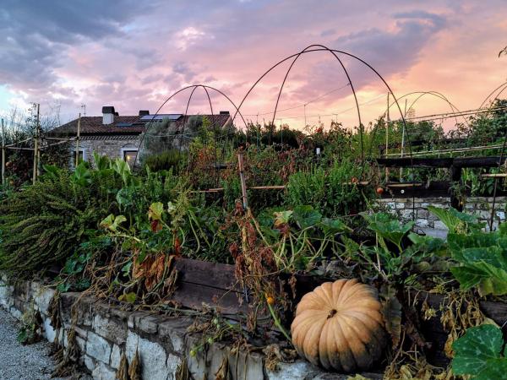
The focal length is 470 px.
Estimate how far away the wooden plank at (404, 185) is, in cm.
419.7
